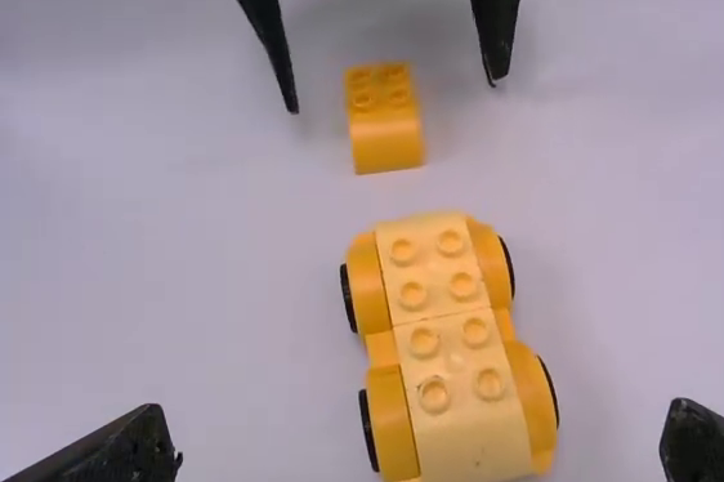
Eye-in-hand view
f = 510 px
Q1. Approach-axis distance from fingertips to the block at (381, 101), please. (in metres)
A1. 0.165

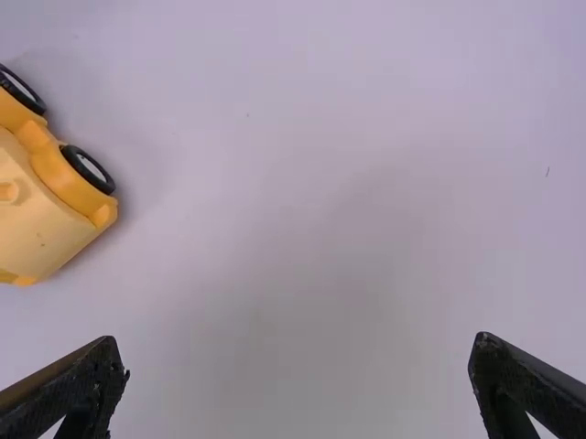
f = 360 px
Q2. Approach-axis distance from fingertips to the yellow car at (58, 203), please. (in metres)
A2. 0.054

